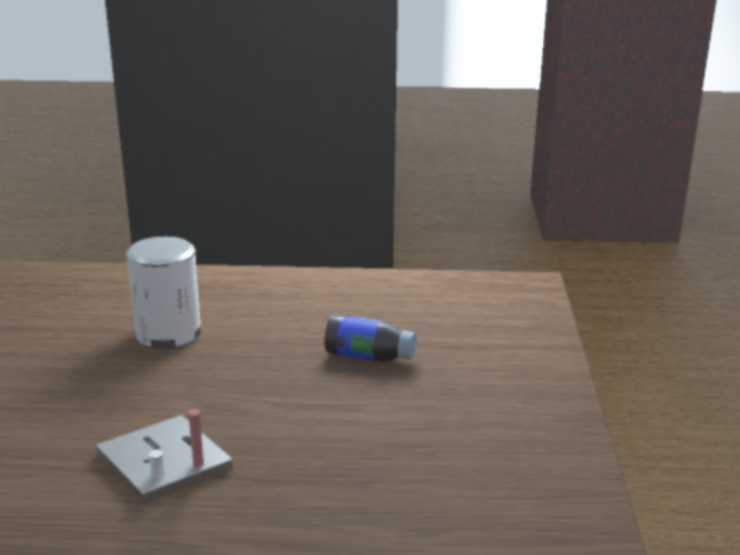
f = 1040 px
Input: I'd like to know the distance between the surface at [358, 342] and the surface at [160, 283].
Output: 8.8 inches
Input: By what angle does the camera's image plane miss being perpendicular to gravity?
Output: 66 degrees
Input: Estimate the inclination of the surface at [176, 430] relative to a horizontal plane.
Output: 1 degree
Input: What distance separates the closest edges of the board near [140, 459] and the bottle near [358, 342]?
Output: 7.6 inches
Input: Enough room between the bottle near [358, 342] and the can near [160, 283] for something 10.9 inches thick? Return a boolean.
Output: false
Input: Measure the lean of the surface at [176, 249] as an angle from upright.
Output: 88 degrees
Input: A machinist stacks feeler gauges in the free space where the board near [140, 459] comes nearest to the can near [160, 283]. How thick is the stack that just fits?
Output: 6.4 inches
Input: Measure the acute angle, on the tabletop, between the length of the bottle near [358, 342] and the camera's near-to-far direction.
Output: 72 degrees
